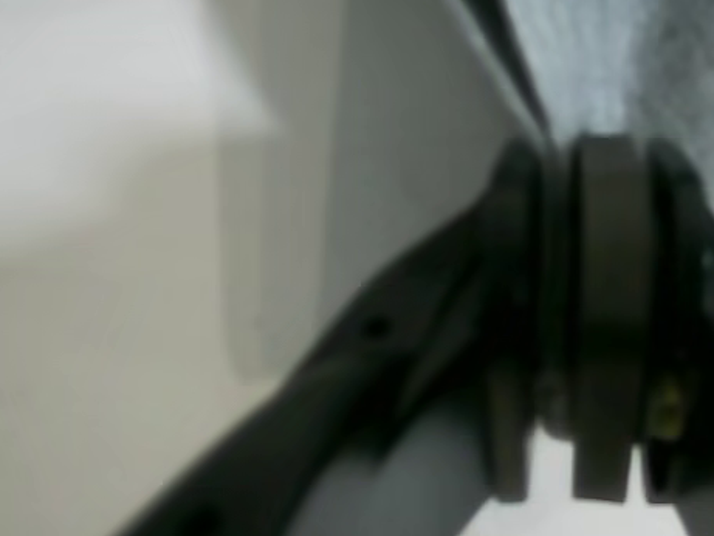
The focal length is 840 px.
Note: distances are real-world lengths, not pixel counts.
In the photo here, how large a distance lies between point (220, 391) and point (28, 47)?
0.054 meters

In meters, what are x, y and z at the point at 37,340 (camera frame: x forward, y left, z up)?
(0.124, 0.040, -0.009)

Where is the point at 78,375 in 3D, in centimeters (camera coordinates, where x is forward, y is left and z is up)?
(12.3, 3.5, -1.4)

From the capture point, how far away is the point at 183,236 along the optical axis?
4.85 inches

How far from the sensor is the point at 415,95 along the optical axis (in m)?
0.120

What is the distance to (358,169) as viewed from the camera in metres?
0.121

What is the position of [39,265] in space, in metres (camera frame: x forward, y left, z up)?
(0.125, 0.040, 0.000)

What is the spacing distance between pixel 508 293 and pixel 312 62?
0.053 meters

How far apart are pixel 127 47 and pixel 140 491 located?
6.0cm

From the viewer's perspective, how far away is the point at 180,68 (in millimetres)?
126

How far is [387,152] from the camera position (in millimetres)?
120

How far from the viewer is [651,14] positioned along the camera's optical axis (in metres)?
0.117

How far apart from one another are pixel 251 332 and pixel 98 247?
0.023 meters

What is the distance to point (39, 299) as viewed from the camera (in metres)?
0.125

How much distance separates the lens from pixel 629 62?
11.6cm

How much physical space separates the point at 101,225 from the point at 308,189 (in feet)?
0.090

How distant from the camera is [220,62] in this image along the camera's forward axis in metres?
0.126
